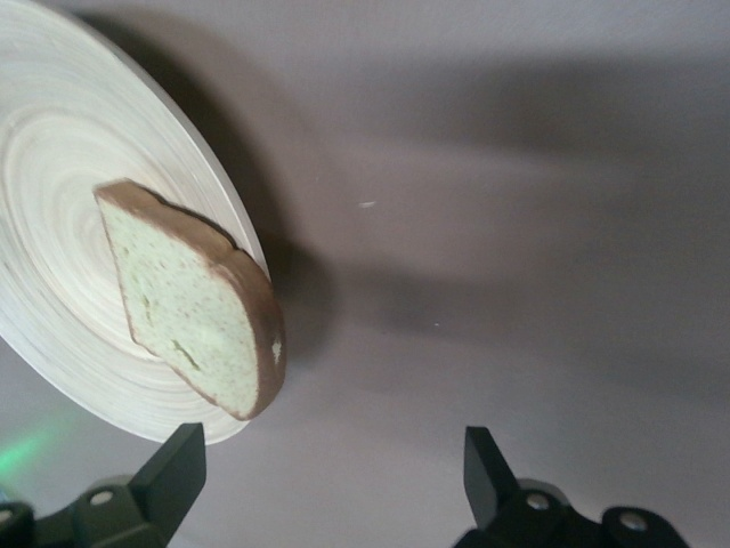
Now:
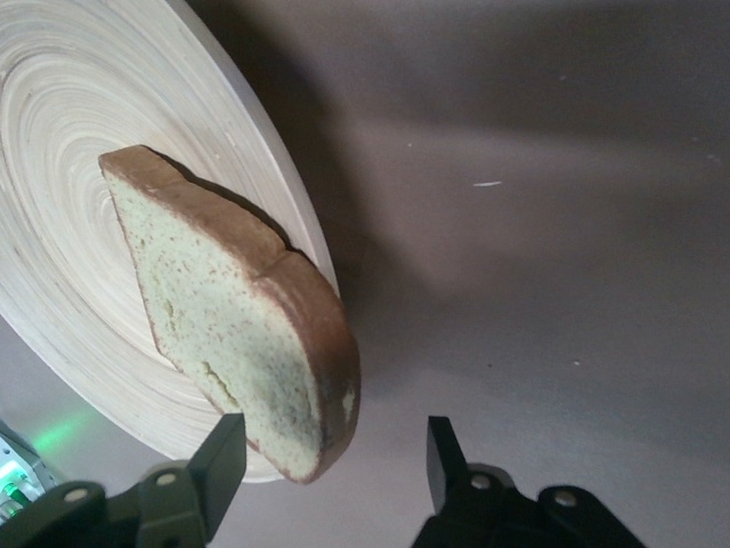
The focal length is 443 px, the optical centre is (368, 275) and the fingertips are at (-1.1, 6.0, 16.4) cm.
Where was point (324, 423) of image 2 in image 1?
[260, 363]
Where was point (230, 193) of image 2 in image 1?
[194, 212]
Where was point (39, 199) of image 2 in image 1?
[31, 222]
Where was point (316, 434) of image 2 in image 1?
[255, 373]
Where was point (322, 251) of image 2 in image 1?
[257, 250]
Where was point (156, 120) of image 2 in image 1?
[138, 161]
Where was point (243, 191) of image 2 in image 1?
[203, 210]
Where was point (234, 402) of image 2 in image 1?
[196, 367]
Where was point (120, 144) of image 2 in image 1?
[107, 177]
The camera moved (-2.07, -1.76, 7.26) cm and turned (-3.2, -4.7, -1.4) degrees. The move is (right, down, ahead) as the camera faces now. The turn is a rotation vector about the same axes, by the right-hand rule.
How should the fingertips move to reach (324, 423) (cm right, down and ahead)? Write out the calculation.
Match in image 1: (260, 363)
Lens distortion: small
Without the rotation = (260, 363) rotated by (3.2, 4.7, 1.4) degrees = (297, 334)
Shift in y = 334 - 423 = -89 px
Pixels from centre = 334 - 275 = 59 px
Depth = (focal length * move down - pixels from centre * move ahead) / shift = (443 * (-1.76) - 59 * 7.26) / (-89) = (-779.68 - 428.34) / (-89) = -1208.02 / (-89) = 13.6 cm
Right of the camera = (x - centre x) * depth / focal length = (324 - 368) * 13.6 / 443 = -1.4 cm
Down from the camera = (y - centre y) * depth / focal length = (423 - 275) * 13.6 / 443 = 4.5 cm
Offset = (right, down, depth) - fingertips = (-1.4, 4.5, 13.6) - (-1.1, 6.0, 16.4) = (-0.3, -1.5, -2.8) cm
Between the fingers? maybe
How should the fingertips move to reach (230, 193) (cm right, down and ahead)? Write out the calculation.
Match in image 1: (194, 212)
Lens distortion: small
Without the rotation = (194, 212) rotated by (3.2, 4.7, 1.4) degrees = (235, 185)
Shift in y = 185 - 193 = -8 px, too small to triangulate
Estimated depth ≈ 16.8 cm
Right of the camera = (x - centre x) * depth / focal length = (230 - 368) * 16.8 / 443 = -5.2 cm
Down from the camera = (y - centre y) * depth / focal length = (193 - 275) * 16.8 / 443 = -3.1 cm
Offset = (right, down, depth) - fingertips = (-5.2, -3.1, 16.8) - (-1.1, 6.0, 16.4) = (-4.1, -9.1, 0.4) cm
Between the fingers? no
